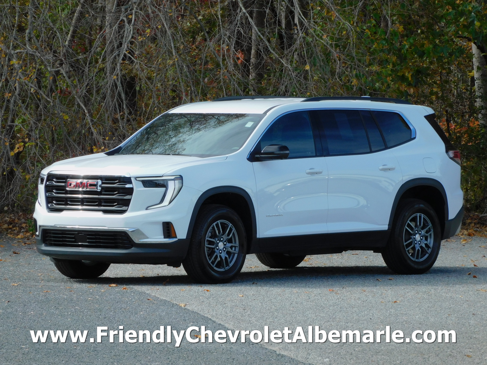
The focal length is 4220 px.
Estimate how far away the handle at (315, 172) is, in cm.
4189.7
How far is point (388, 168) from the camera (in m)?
42.684
